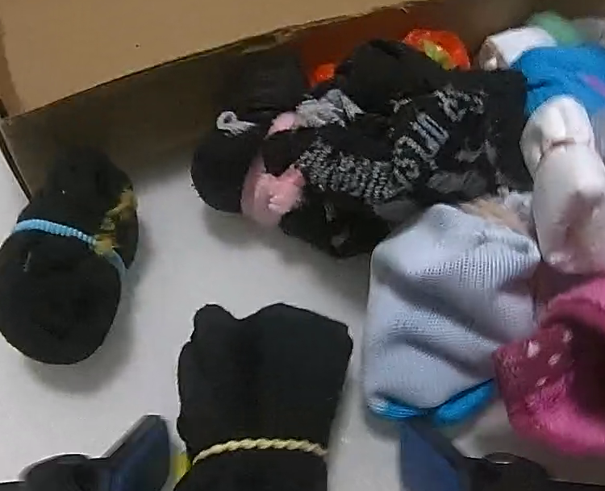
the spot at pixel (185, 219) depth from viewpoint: 20.7 cm
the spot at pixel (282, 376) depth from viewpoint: 14.3 cm
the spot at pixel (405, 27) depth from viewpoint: 21.5 cm
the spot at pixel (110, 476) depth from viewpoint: 9.2 cm
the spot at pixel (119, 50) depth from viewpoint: 26.6 cm
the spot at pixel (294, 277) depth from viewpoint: 19.3 cm
